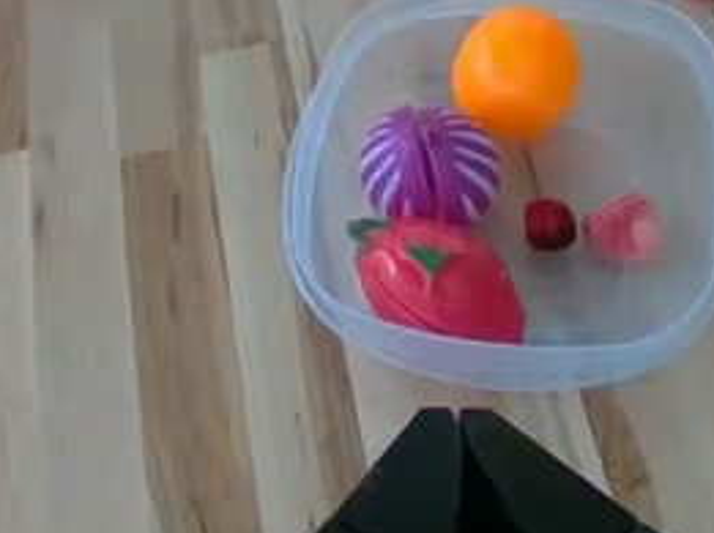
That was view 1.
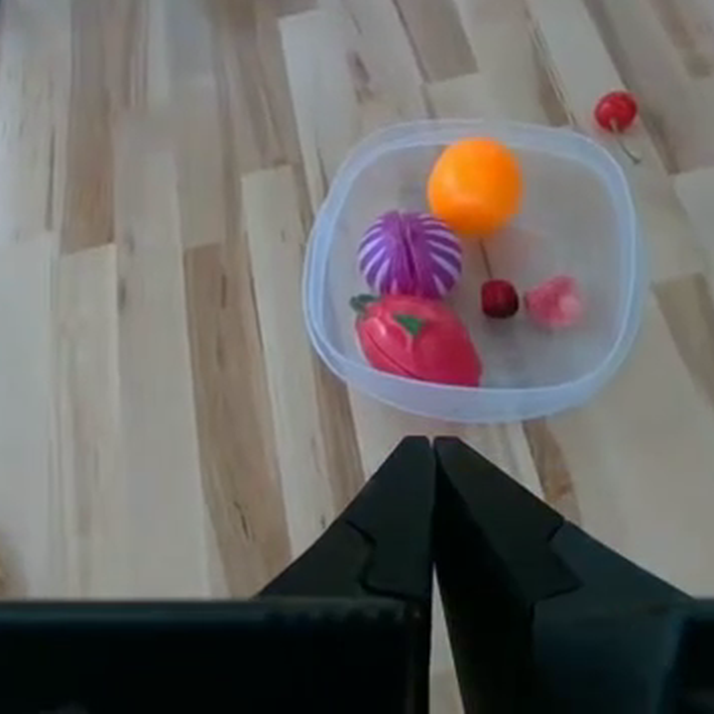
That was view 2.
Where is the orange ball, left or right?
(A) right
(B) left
A

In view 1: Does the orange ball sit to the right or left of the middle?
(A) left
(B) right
B

